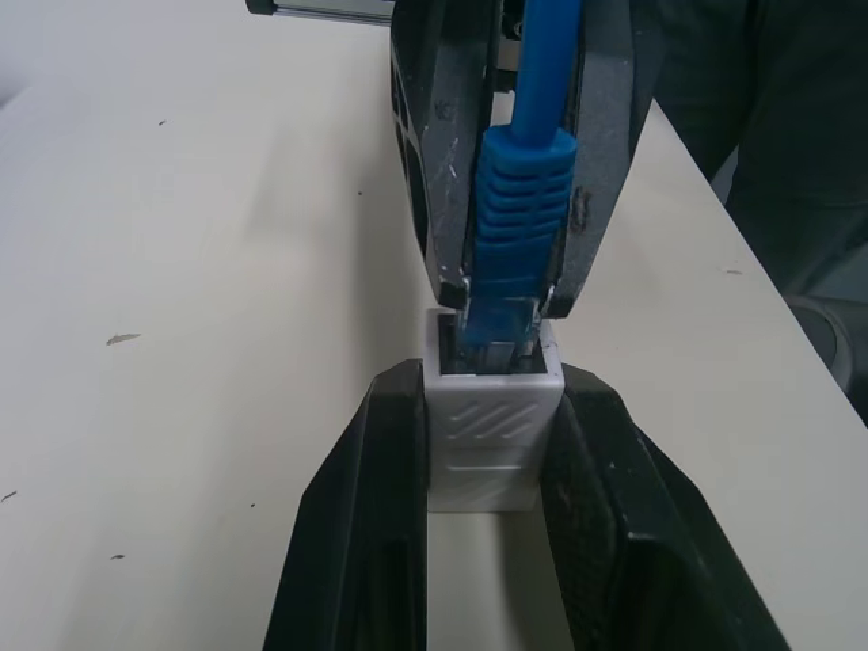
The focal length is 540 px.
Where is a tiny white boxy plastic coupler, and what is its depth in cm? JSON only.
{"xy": [491, 431], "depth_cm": 8.1}
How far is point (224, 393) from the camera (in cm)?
10.6
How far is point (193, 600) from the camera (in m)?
0.082
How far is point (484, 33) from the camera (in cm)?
7.1
